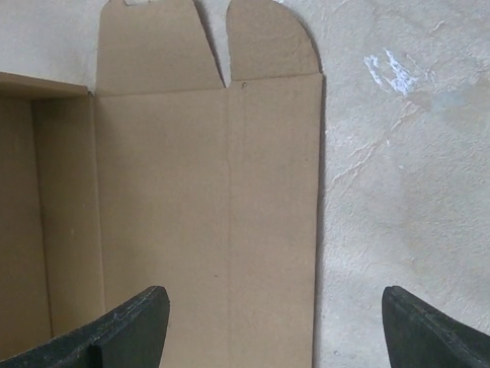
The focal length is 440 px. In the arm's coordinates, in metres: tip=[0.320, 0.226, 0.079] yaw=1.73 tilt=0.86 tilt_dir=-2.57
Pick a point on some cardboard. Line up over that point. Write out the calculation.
Cardboard: at (135, 187)
Where the gripper would land: (334, 264)
Error right in the picture: about -0.120 m
Error up in the picture: about 0.037 m
Picture right, in the arm's axes = (cos(yaw), sin(yaw)) = (cos(1.73), sin(1.73)) = (-0.159, 0.987)
Picture up, in the arm's axes = (-sin(yaw), cos(yaw)) = (-0.987, -0.159)
Move = error right * picture right + error up * picture up = -0.120 * (-0.159, 0.987) + 0.037 * (-0.987, -0.159) = (-0.017, -0.124) m
New position = tip + move = (0.320, 0.226) + (-0.017, -0.124) = (0.303, 0.102) m
Distance to move = sqrt((-0.017)^2 + (-0.124)^2) = 0.125 m
Lined up before the move (within 0.02 m)? 0.125 >= 0.02, so no
